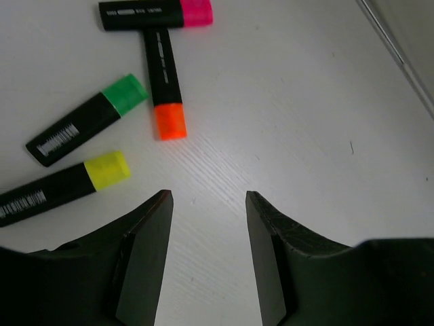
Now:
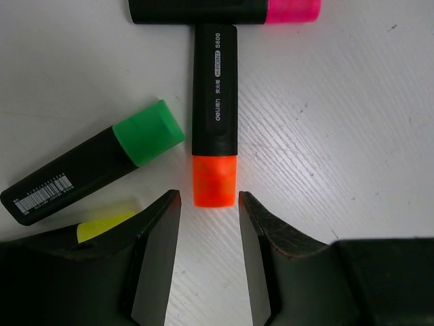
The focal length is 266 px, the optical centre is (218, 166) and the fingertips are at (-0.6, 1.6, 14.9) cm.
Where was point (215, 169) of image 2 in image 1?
[170, 112]
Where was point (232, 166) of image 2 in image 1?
[180, 110]
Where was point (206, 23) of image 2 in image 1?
[149, 28]
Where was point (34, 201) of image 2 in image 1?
[52, 145]
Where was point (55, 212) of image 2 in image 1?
[67, 153]
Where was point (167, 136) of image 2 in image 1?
[138, 95]
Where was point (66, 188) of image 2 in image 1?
[74, 134]
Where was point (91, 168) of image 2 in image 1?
[90, 118]
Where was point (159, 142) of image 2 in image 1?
[133, 99]
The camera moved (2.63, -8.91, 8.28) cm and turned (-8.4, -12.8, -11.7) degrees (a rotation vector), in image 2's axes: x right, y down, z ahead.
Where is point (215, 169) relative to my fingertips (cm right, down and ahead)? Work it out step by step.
Same point in image 1: (170, 112)
Lens distortion: small
Corrected for the turn = (170, 112) rotated by (8.4, 12.8, 11.7) degrees = (245, 68)
Shift in y = 68 - 169 = -101 px
Pixels from centre = 68 - 166 = -98 px
Depth = (focal length · move down - pixels from centre · move ahead) / shift = (266 · (-8.91) - (-98) · 8.28) / (-101) = (-2370.06 - (-811.44)) / (-101) = -1558.62 / (-101) = 15.4 cm
Right of the camera = (x - centre x) · depth / focal length = (215 - 218) · 15.4 / 266 = -0.2 cm
Down from the camera = (y - centre y) · depth / focal length = (169 - 166) · 15.4 / 266 = 0.2 cm
From the fingertips = (right, down, depth) - fingertips = (-0.2, 0.2, 15.4) - (-0.6, 1.6, 14.9) = (0.4, -1.4, 0.5) cm
Between the fingers? maybe
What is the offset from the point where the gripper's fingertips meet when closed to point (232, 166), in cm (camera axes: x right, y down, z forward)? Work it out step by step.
Same point in image 1: (180, 110)
Lens distortion: small
Corrected for the turn = (180, 110) rotated by (8.4, 12.8, 11.7) degrees = (256, 67)
Shift in y = 67 - 166 = -99 px
Pixels from centre = 67 - 166 = -99 px
Depth = (focal length · move down - pixels from centre · move ahead) / shift = (266 · (-8.91) - (-99) · 8.28) / (-99) = (-2370.06 - (-819.72)) / (-99) = -1550.34 / (-99) = 15.7 cm
Right of the camera = (x - centre x) · depth / focal length = (232 - 218) · 15.7 / 266 = 0.8 cm
Down from the camera = (y - centre y) · depth / focal length = (166 - 166) · 15.7 / 266 = 0.0 cm
From the fingertips = (right, down, depth) - fingertips = (0.8, 0.0, 15.7) - (-0.6, 1.6, 14.9) = (1.4, -1.6, 0.8) cm
Between the fingers? no
